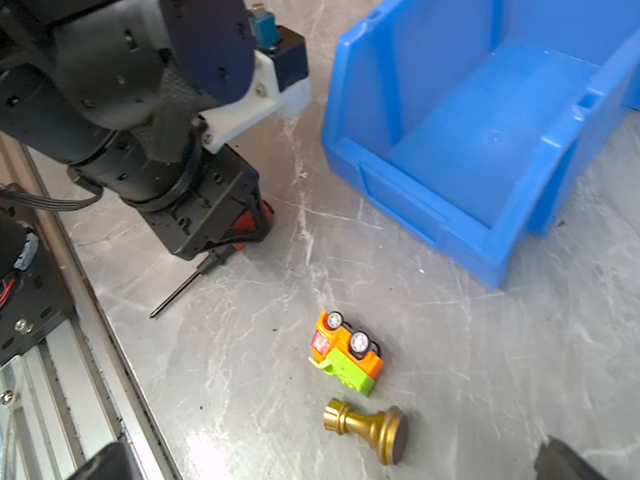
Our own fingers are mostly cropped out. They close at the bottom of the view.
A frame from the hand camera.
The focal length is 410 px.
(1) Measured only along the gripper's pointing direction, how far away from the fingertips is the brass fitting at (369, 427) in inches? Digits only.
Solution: 3.8
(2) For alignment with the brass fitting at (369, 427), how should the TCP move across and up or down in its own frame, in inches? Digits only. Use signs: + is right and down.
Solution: (0.8, 4.4)
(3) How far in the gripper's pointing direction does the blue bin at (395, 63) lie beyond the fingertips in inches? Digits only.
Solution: 10.2
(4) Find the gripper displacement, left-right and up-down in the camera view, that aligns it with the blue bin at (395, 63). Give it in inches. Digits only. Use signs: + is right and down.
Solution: (1.9, -2.1)
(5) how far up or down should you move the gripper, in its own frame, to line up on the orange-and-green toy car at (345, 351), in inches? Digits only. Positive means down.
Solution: 3.5
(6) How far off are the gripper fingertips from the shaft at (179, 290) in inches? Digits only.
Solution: 10.5
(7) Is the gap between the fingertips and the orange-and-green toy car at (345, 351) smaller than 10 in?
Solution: Yep
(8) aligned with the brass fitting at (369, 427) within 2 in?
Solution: Nope
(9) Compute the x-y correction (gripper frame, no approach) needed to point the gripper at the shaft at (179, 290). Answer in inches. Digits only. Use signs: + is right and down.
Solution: (-4.8, 4.1)
